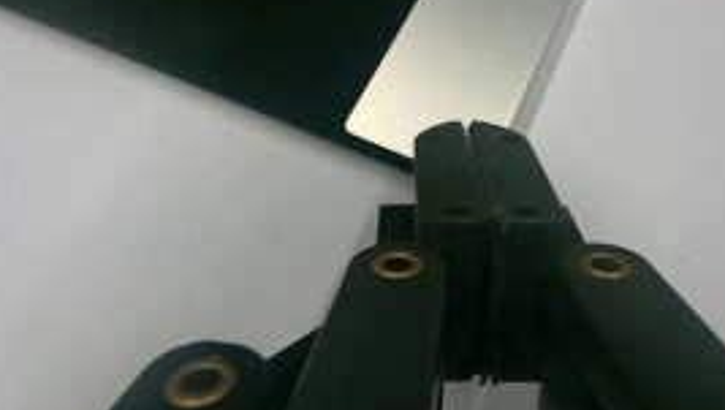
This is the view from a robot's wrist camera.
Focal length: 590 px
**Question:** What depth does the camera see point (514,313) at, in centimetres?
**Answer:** 7.9 cm

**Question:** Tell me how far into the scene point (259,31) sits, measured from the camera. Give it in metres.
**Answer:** 0.131 m

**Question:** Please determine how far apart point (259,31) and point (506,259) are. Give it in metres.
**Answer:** 0.082 m

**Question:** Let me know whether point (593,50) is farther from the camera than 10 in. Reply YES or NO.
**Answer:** NO

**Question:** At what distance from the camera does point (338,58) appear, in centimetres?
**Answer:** 12.7 cm

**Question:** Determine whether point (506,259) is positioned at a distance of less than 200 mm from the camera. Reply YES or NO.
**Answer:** YES

